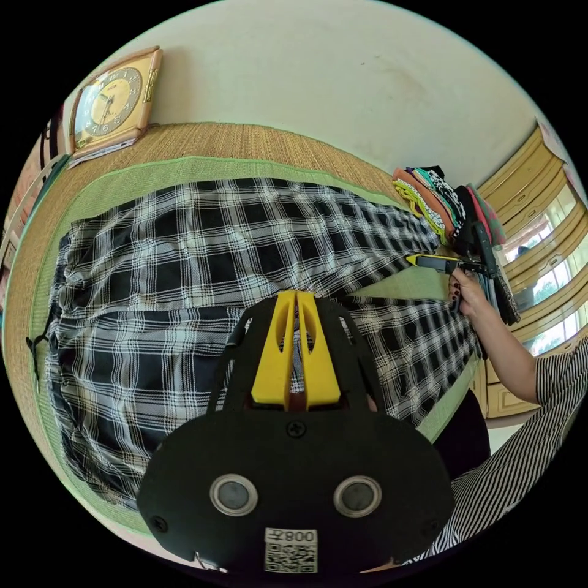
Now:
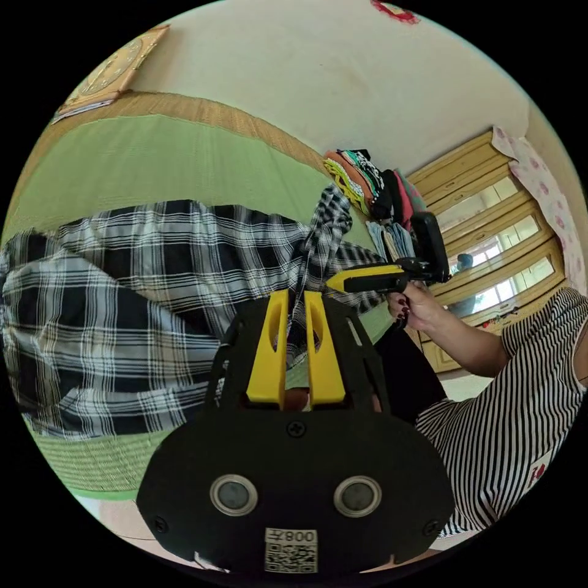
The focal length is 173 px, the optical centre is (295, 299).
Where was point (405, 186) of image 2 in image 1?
[480, 205]
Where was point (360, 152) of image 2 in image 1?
[433, 170]
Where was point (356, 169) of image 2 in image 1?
[432, 192]
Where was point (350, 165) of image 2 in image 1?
[424, 187]
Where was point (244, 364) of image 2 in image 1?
on the gripper
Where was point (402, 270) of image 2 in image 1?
moved
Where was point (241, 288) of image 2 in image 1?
hidden
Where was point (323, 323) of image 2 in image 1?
moved
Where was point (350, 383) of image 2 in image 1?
on the gripper
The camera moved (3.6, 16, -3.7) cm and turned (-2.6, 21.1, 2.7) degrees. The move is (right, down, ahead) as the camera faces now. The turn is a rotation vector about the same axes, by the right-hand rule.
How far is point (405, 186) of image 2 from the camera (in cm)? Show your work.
Match in image 1: (480, 205)
Lens distortion: too large to triangulate
Depth: about 88.6 cm
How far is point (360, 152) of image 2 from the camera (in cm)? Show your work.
Match in image 1: (433, 170)
Lens distortion: too large to triangulate
Depth: about 70.3 cm
